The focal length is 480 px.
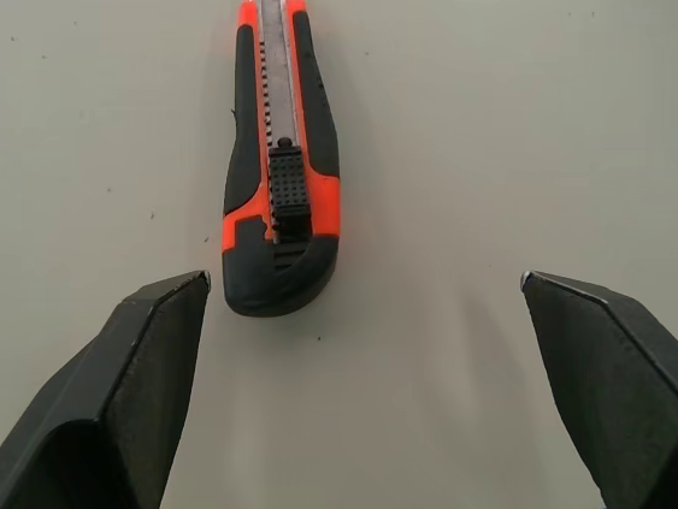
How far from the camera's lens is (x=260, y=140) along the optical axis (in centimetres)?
15.8

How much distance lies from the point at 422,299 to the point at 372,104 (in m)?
0.083

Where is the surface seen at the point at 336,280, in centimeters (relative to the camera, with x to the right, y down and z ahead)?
(-0.1, 0.9, 15.5)

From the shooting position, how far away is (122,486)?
61 mm

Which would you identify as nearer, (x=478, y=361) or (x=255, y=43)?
(x=478, y=361)

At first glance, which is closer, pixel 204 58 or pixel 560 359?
pixel 560 359

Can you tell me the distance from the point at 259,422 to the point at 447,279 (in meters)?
0.074

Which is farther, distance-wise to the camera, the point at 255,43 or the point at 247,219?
the point at 255,43

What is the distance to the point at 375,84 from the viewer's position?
193 mm

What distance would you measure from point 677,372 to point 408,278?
9.7 cm

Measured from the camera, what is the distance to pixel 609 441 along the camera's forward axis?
72 mm

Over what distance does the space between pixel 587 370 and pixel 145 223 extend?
0.453 ft

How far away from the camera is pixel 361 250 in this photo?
0.160 meters

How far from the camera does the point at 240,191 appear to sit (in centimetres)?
14.9

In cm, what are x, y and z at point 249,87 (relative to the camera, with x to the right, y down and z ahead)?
(-3.2, -6.0, 16.9)

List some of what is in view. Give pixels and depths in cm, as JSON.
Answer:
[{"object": "utility knife", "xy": [281, 166], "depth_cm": 14.9}]

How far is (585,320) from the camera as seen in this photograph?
80mm

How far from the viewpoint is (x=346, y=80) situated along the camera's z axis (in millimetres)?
194
